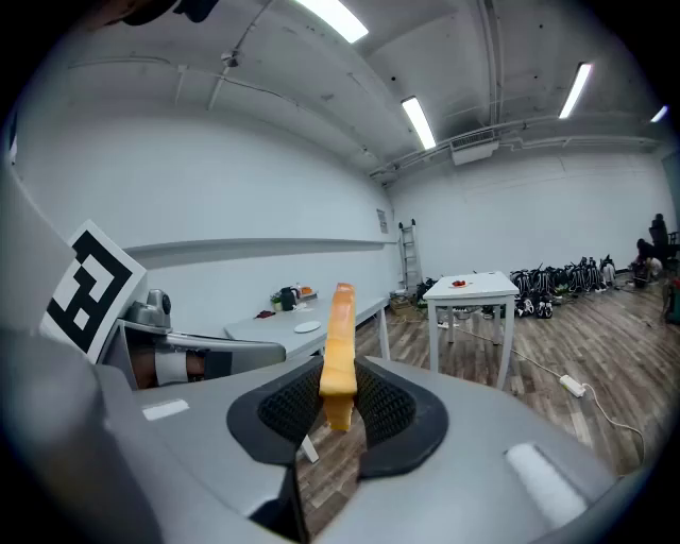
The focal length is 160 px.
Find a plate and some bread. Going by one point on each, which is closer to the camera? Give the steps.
Plate: pixel (307, 326), depth ≈ 86.9 cm
Bread: pixel (340, 345), depth ≈ 11.2 cm
Comparison: 11.2 < 86.9
Closer to the camera: bread
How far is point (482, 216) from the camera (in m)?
2.535
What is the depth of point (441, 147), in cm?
239.8
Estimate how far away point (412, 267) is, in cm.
366.4
